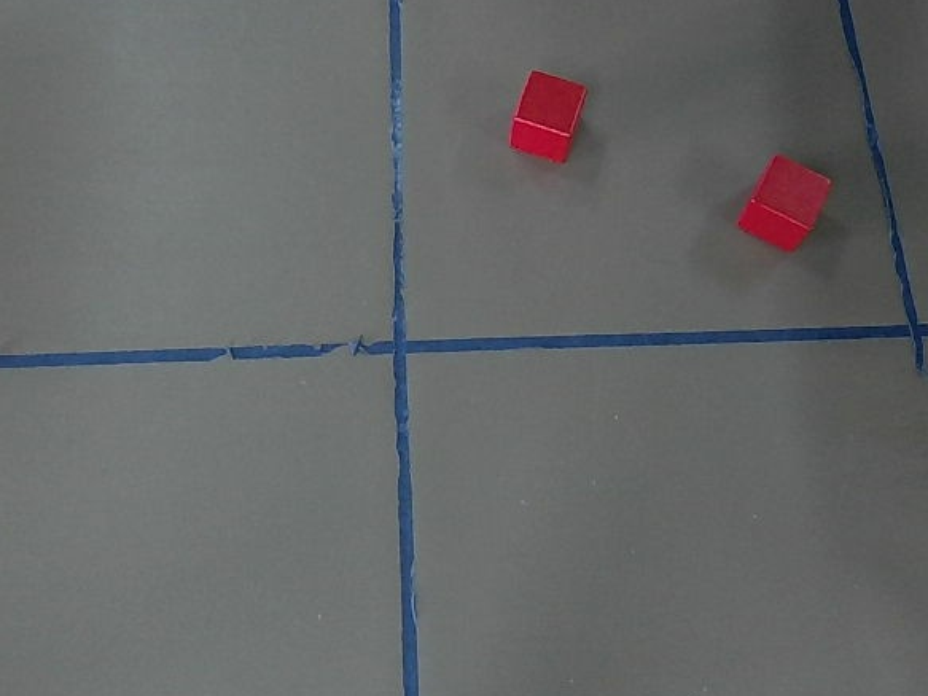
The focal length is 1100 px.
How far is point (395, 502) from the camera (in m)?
0.786
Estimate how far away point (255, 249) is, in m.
0.861
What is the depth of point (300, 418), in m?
0.812
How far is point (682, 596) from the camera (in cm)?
76.9
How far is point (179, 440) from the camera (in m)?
0.800
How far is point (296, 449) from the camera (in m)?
0.801
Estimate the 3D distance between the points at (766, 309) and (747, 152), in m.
0.140
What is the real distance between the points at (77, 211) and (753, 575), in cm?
58.1
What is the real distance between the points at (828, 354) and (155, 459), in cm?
51.1
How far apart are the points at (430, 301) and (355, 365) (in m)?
0.075
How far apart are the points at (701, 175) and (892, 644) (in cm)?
37.5
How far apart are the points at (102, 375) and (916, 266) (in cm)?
63.9
